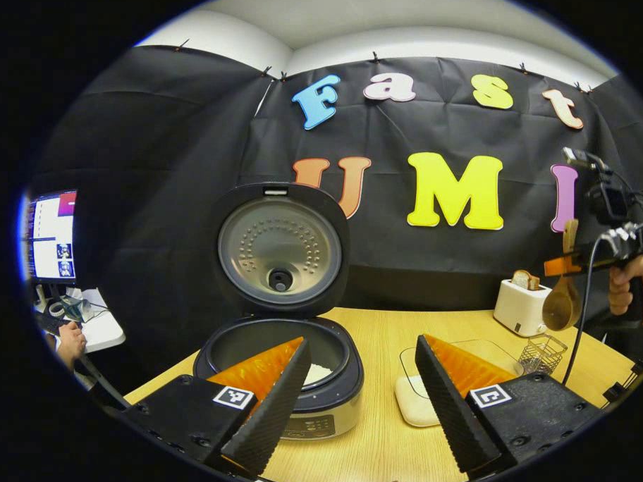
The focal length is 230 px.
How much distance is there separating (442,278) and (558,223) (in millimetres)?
495

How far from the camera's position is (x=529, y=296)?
0.375 metres

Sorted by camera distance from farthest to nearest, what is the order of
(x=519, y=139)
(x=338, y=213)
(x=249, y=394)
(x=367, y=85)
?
(x=367, y=85) > (x=519, y=139) > (x=338, y=213) > (x=249, y=394)

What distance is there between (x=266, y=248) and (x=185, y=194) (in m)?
0.659

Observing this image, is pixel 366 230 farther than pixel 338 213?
Yes

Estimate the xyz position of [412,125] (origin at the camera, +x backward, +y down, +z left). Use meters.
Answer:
(-0.667, -0.489, -0.305)

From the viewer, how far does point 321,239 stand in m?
0.316

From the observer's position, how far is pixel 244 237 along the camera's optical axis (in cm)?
30.9

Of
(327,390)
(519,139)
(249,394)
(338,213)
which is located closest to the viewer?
(249,394)

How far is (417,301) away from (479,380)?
0.718 meters

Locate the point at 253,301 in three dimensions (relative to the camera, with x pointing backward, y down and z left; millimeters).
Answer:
(-326, 105, 109)

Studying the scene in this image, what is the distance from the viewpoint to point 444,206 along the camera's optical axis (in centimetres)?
64.0

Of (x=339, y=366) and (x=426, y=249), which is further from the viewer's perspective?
(x=426, y=249)

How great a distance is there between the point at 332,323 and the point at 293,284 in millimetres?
93

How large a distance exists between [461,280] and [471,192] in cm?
34.4

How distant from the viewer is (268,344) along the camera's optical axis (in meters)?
0.312

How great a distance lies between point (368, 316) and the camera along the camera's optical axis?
0.678m

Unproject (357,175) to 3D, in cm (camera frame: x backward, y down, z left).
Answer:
(-76.6, -27.0, -12.3)

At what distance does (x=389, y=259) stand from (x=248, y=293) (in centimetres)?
52.8

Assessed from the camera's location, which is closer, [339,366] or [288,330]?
[339,366]

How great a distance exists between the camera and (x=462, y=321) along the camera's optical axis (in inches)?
21.80

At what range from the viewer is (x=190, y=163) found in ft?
2.407

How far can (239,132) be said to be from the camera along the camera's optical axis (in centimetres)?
87.1
